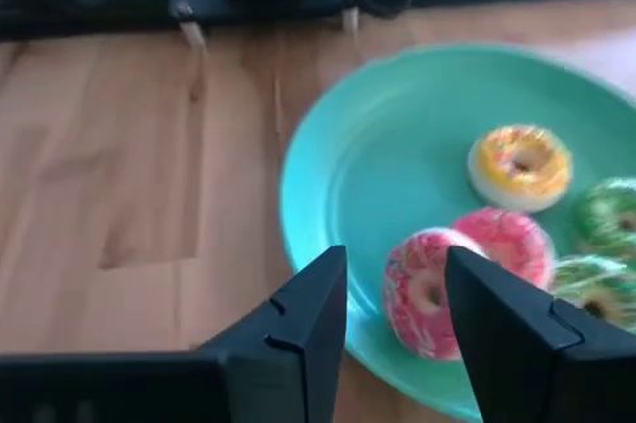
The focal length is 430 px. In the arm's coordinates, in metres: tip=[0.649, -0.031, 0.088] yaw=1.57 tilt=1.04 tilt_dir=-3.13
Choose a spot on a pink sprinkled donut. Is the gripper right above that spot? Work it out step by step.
Pink sprinkled donut: pixel (415, 298)
Where the gripper would land: (396, 349)
Error right in the image ≈ 0.008 m
Error up in the image ≈ 0.016 m
Image right, in the arm's axes = (cos(yaw), sin(yaw)) = (cos(1.57), sin(1.57)) = (0.001, 1.000)
Image up, in the arm's axes = (-sin(yaw), cos(yaw)) = (-1.000, 0.001)
Move = error right × image right + error up × image up = 0.008 × (0.001, 1.000) + 0.016 × (-1.000, 0.001) = (-0.016, 0.008) m
New position = tip + move = (0.649, -0.031) + (-0.016, 0.008) = (0.633, -0.023) m
Length of the move = √((-0.016)² + 0.008²) = 0.018 m
Lined up (within 0.02 m)? 0.018 < 0.02, so yes
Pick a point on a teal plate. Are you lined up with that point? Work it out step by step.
Teal plate: pixel (374, 182)
Where the gripper would land: (396, 349)
Error right in the image ≈ -0.006 m
Error up in the image ≈ 0.087 m
Image right, in the arm's axes = (cos(yaw), sin(yaw)) = (cos(1.57), sin(1.57)) = (0.001, 1.000)
Image up, in the arm's axes = (-sin(yaw), cos(yaw)) = (-1.000, 0.001)
Move = error right × image right + error up × image up = -0.006 × (0.001, 1.000) + 0.087 × (-1.000, 0.001) = (-0.087, -0.006) m
New position = tip + move = (0.649, -0.031) + (-0.087, -0.006) = (0.562, -0.037) m
Length of the move = √((-0.087)² + (-0.006)²) = 0.087 m
Lined up (within 0.02 m)? 0.087 ≥ 0.02, so no
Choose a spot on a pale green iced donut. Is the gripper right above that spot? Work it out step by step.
Pale green iced donut: pixel (635, 221)
Where the gripper would land: (396, 349)
Error right in the image ≈ 0.111 m
Error up in the image ≈ 0.056 m
Image right, in the arm's axes = (cos(yaw), sin(yaw)) = (cos(1.57), sin(1.57)) = (0.001, 1.000)
Image up, in the arm's axes = (-sin(yaw), cos(yaw)) = (-1.000, 0.001)
Move = error right × image right + error up × image up = 0.111 × (0.001, 1.000) + 0.056 × (-1.000, 0.001) = (-0.056, 0.111) m
New position = tip + move = (0.649, -0.031) + (-0.056, 0.111) = (0.593, 0.080) m
Length of the move = √((-0.056)² + 0.111²) = 0.124 m
Lined up (within 0.02 m)? 0.124 ≥ 0.02, so no
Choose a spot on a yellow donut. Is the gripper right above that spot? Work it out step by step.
Yellow donut: pixel (519, 156)
Where the gripper would land: (396, 349)
Error right in the image ≈ 0.064 m
Error up in the image ≈ 0.089 m
Image right, in the arm's axes = (cos(yaw), sin(yaw)) = (cos(1.57), sin(1.57)) = (0.001, 1.000)
Image up, in the arm's axes = (-sin(yaw), cos(yaw)) = (-1.000, 0.001)
Move = error right × image right + error up × image up = 0.064 × (0.001, 1.000) + 0.089 × (-1.000, 0.001) = (-0.089, 0.064) m
New position = tip + move = (0.649, -0.031) + (-0.089, 0.064) = (0.560, 0.033) m
Length of the move = √((-0.089)² + 0.064²) = 0.110 m
Lined up (within 0.02 m)? 0.110 ≥ 0.02, so no
